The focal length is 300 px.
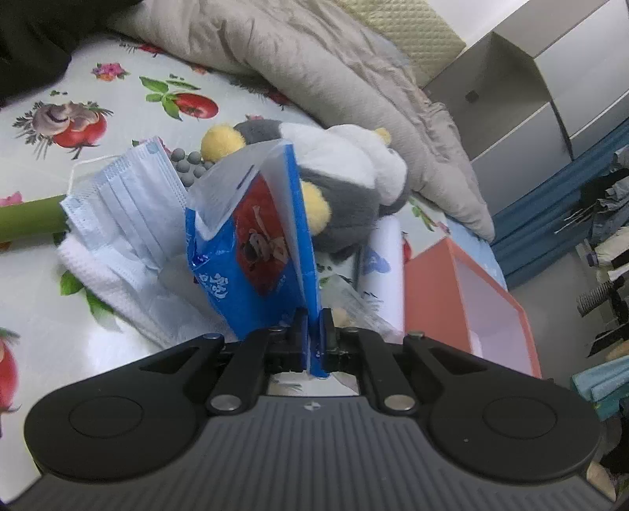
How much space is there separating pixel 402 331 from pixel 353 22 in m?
0.994

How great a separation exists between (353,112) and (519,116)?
1.704 metres

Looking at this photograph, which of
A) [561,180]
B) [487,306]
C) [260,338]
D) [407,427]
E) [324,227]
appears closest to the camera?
[407,427]

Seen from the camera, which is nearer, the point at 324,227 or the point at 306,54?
the point at 324,227

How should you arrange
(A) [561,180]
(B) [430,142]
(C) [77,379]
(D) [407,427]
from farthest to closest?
1. (A) [561,180]
2. (B) [430,142]
3. (C) [77,379]
4. (D) [407,427]

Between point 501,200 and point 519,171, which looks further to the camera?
point 501,200

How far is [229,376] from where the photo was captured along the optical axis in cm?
6.8

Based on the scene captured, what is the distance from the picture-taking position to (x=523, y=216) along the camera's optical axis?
2.005m

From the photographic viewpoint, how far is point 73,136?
0.719ft

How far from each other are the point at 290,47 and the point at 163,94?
0.250 metres

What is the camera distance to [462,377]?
2.52 inches

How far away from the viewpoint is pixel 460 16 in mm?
1292

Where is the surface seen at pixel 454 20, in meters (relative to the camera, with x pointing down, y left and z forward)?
(-1.486, -0.917, 1.325)

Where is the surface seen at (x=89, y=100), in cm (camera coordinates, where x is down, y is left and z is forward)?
(-18.0, 27.5, 24.6)

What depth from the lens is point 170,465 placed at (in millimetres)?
37

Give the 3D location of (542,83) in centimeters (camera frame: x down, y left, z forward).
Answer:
(-101.4, -140.8, 118.5)

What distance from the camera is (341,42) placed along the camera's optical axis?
2.354 ft

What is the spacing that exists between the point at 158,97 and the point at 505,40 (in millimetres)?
2000

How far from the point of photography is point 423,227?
0.575 metres

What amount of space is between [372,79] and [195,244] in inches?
30.53

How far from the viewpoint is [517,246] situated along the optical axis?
6.420 feet

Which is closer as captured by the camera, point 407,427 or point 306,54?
point 407,427

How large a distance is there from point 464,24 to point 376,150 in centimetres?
190.1
